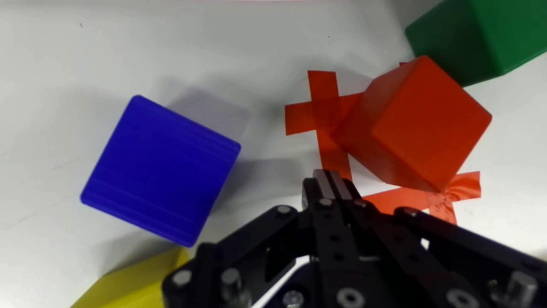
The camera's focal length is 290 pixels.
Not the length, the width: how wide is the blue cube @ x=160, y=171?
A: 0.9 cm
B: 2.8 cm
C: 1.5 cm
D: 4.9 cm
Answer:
D
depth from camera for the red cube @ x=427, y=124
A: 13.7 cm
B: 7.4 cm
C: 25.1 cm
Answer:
A
